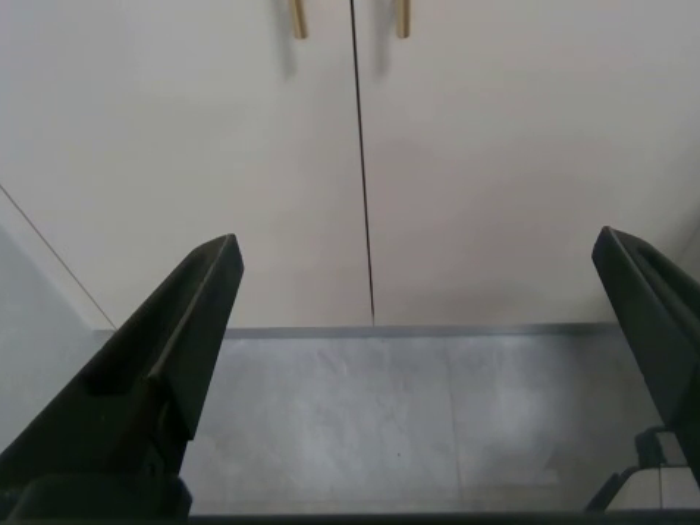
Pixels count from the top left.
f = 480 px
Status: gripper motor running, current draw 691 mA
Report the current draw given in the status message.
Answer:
691 mA
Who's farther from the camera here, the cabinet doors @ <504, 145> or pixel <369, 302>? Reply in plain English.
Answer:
Of the cabinet doors @ <504, 145> and pixel <369, 302>, the one sitting further away is pixel <369, 302>.
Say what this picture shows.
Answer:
A wrist or gripper camera looks at a pair of closed pale doors with brass-coloured handles, with dark gripper fingers on either side.
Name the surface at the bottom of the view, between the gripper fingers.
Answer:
A smooth grey surface
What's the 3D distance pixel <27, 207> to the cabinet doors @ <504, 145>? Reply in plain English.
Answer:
The distance separating pixel <27, 207> and the cabinet doors @ <504, 145> is roughly 57.2 cm.
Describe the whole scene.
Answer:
Two pale, flat doors stand closed side by side, with a thin dark gap between them and a gold-toned handle on each near the top of the view. A smooth grey surface lies below them. Dark, angular gripper fingers reach in from the left and right edges.
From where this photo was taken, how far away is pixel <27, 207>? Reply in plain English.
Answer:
The distance between the lens and pixel <27, 207> is 60.4 cm.
